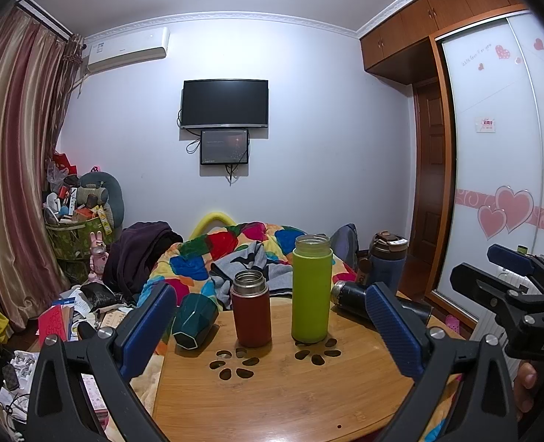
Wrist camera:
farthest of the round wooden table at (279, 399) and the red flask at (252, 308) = The red flask.
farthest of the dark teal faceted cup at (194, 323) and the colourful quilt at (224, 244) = The colourful quilt.
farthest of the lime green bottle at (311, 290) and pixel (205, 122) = Pixel (205, 122).
